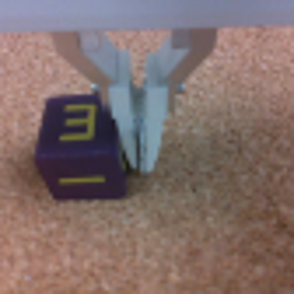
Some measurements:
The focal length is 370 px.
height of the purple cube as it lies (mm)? It's 31 millimeters tall.
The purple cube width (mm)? I'd estimate 36 millimeters.
